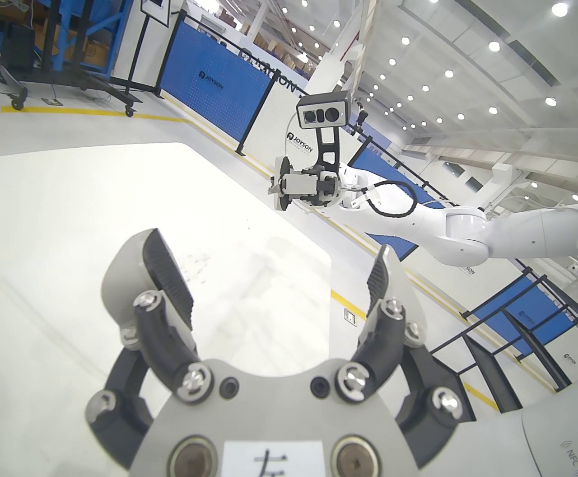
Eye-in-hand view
Between point x=267, y=84 and point x=379, y=105, the more distant from the lens is point x=379, y=105.
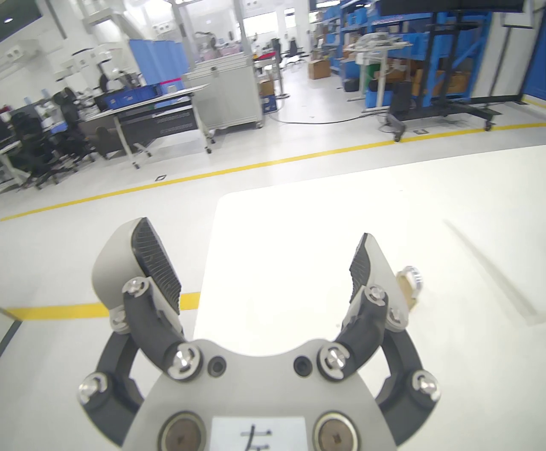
Between point x=353, y=122 and point x=306, y=30, the more distant from the lens is point x=306, y=30.
